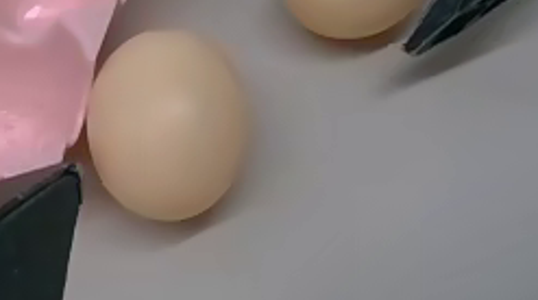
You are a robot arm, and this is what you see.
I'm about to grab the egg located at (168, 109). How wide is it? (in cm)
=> 3.7 cm
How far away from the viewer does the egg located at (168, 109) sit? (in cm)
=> 18.9 cm
